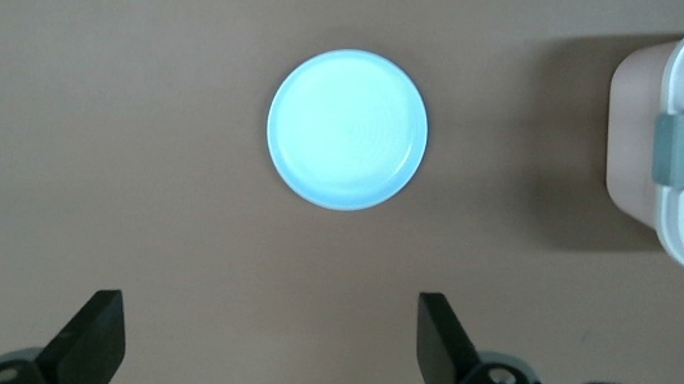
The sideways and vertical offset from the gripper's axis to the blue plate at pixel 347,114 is 6 cm to the right and 5 cm up.
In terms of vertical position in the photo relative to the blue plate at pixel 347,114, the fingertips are further down.
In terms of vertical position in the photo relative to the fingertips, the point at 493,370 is further down.
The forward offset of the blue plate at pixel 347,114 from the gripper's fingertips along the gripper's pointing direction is 43 cm.
